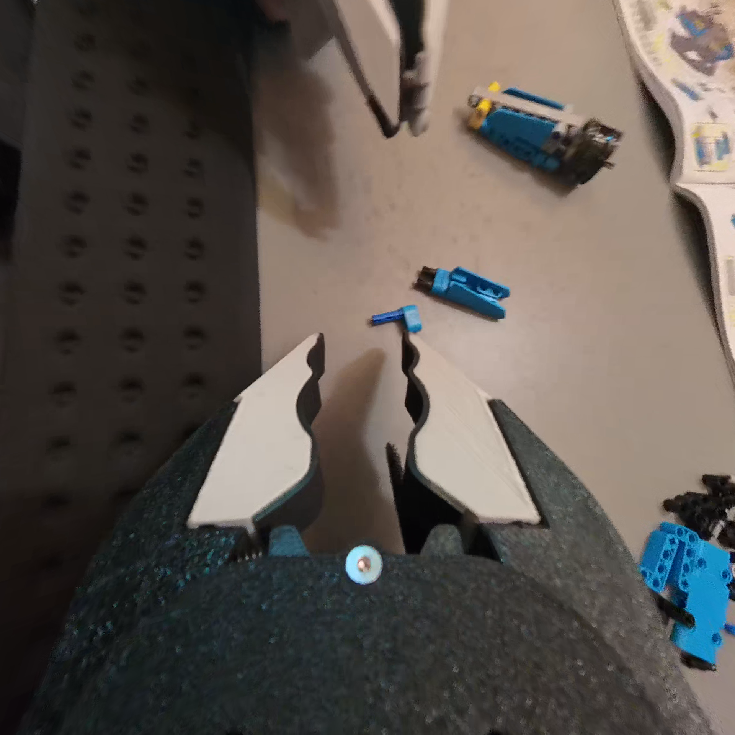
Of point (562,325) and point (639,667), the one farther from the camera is point (562,325).
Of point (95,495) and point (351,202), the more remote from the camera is point (351,202).
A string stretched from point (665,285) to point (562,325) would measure 89 millimeters.
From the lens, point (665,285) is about 209 millimeters away.
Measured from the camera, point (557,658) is 42 millimeters away.
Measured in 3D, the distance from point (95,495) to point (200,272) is 100 millimeters.
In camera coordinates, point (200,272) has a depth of 142 millimeters.
